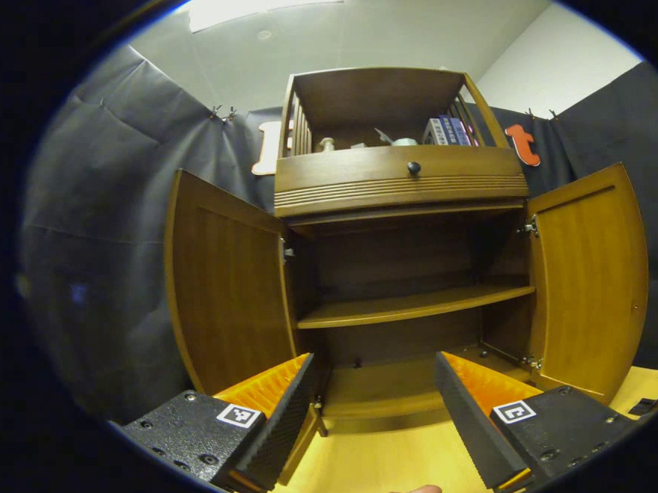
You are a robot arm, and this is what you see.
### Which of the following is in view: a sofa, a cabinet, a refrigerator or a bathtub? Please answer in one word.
Cabinet

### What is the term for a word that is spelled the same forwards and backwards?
Such a word is called a palindrome.

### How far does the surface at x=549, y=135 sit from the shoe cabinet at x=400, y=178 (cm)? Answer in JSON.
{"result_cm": 119.5}

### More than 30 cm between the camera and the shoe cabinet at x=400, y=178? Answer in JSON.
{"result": true}

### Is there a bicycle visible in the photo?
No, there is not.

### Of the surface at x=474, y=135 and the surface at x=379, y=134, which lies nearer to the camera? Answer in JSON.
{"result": "surface at x=474, y=135"}

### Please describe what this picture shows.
A wide-angle view shows a wooden cabinet with its two doors open, standing before dark draped material, with the two jaws of a gripper in the foreground.

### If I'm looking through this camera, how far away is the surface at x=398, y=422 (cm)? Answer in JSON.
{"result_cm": 41.5}

